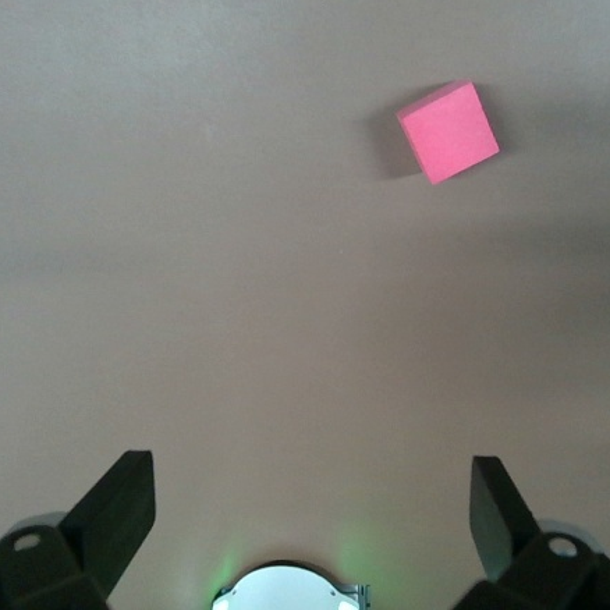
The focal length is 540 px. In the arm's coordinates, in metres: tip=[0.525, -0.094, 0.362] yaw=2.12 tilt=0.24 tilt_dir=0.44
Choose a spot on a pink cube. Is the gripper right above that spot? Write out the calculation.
Pink cube: at (446, 126)
Where the gripper would land: (344, 220)
Offset right in the image ≈ 0.083 m
Offset up in the image ≈ 0.088 m
Image right, in the arm's axes = (cos(yaw), sin(yaw)) = (cos(2.12), sin(2.12)) = (-0.522, 0.853)
Image up, in the arm's axes = (-sin(yaw), cos(yaw)) = (-0.853, -0.522)
Move = offset right × image right + offset up × image up = 0.083 × (-0.522, 0.853) + 0.088 × (-0.853, -0.522) = (-0.118, 0.025) m
New position = tip + move = (0.525, -0.094) + (-0.118, 0.025) = (0.407, -0.069) m
Distance to move = √((-0.118)² + 0.025²) = 0.121 m
Lined up (within 0.02 m)? 0.121 ≥ 0.02, so no
